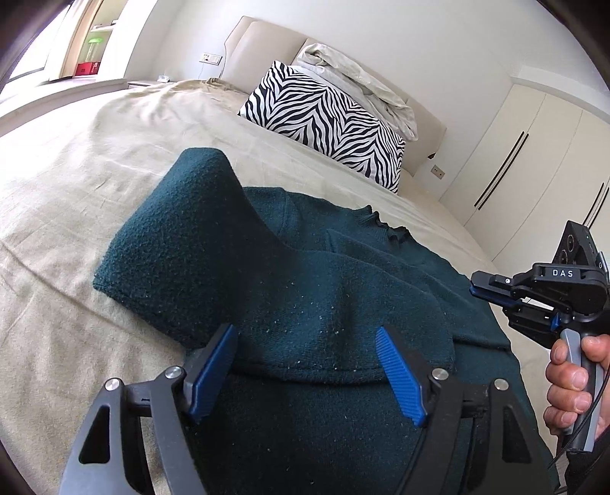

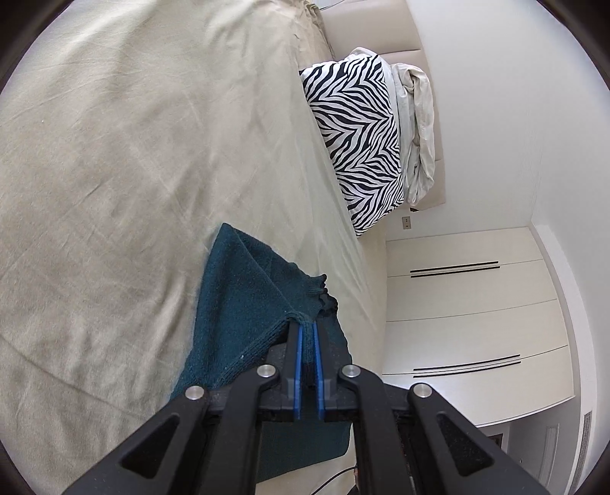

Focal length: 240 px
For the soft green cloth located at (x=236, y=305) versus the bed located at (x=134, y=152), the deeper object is the soft green cloth.
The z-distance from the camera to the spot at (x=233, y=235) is 21.6 cm.
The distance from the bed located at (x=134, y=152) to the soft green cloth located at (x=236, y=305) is 16.3 cm.
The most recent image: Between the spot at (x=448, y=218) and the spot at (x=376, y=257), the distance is 153.5 cm.
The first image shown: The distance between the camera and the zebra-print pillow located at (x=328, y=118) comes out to 63.4 cm.
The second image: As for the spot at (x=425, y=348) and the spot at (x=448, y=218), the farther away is the spot at (x=448, y=218).
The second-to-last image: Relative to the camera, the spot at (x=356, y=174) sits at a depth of 60.9 cm.
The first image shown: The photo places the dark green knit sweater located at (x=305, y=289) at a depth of 17.0 cm.
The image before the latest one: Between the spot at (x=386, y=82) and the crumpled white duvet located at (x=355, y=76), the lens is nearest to the crumpled white duvet located at (x=355, y=76).
